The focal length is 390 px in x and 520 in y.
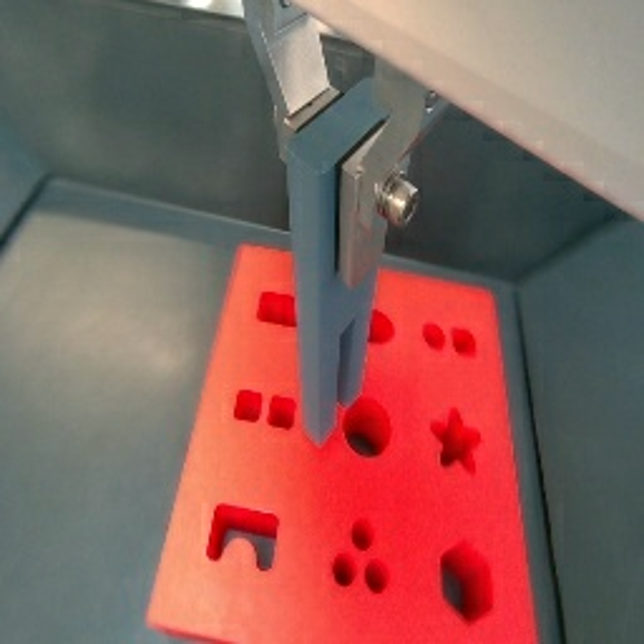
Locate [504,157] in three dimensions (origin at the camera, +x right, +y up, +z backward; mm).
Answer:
(170, 111, -349)

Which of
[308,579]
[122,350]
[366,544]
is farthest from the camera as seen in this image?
[122,350]

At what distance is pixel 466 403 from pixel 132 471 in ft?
0.866

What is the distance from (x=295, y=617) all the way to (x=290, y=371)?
125mm

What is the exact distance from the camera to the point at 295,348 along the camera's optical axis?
1.019 feet

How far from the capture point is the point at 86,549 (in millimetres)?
281

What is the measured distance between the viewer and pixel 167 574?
0.764 feet

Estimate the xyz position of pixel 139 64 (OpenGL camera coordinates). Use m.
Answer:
(-0.159, 0.176, -0.354)

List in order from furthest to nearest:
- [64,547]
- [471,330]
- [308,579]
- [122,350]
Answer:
[122,350] → [471,330] → [64,547] → [308,579]

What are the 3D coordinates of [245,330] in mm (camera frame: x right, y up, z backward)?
(-56, -5, -314)

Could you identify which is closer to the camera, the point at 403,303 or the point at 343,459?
the point at 343,459

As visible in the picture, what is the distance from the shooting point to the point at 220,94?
360 millimetres

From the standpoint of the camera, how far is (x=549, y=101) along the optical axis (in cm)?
6.3

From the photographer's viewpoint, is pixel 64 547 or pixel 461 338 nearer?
pixel 64 547

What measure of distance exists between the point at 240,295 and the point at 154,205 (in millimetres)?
179

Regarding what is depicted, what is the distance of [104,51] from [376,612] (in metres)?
0.406

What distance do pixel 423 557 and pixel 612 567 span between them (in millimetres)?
137

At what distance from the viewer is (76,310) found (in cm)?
36.9

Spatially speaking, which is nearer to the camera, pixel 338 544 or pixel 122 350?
pixel 338 544

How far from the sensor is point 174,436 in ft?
1.059

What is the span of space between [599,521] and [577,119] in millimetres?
305

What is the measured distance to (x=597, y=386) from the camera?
0.315m

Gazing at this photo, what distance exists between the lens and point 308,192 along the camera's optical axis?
11.6cm
